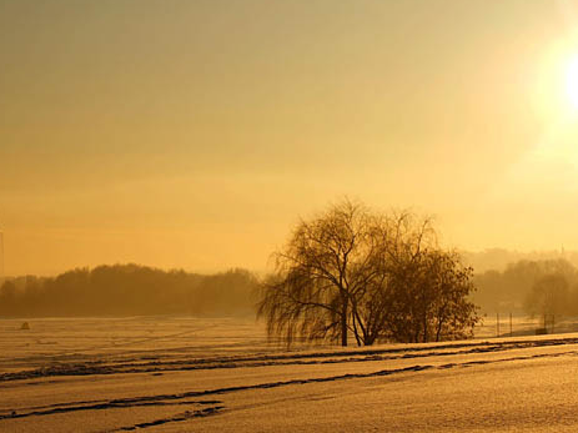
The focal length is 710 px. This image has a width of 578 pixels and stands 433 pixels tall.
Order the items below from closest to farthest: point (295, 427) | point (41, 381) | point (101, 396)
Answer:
point (295, 427) → point (101, 396) → point (41, 381)

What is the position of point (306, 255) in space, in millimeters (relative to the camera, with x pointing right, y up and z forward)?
(732, -1639, 30282)

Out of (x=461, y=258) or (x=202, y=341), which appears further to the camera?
(x=202, y=341)

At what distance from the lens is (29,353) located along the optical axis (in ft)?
147

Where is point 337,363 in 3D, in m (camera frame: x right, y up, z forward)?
(0.79, -2.40, 11.73)

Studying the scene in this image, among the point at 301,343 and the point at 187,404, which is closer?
the point at 187,404

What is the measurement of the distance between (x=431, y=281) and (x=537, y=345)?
15347 mm

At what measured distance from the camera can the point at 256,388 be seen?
845 centimetres

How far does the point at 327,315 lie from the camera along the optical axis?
29.5 m

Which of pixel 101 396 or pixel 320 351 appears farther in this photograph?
pixel 320 351

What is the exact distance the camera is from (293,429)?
5477mm

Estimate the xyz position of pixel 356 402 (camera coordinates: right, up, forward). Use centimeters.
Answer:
(63, -176, 683)

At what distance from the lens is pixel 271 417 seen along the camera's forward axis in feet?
20.3

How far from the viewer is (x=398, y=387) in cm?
782

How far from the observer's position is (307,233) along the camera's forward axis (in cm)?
3070

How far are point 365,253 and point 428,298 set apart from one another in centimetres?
328

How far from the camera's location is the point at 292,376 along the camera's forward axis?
31.7 ft

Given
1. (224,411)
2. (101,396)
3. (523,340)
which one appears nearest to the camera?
(224,411)

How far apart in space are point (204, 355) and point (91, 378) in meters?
6.58

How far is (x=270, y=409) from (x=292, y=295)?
23.1 meters

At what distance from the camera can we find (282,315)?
1154 inches

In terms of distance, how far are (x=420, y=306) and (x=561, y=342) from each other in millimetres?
14444

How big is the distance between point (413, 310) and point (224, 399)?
72.5ft
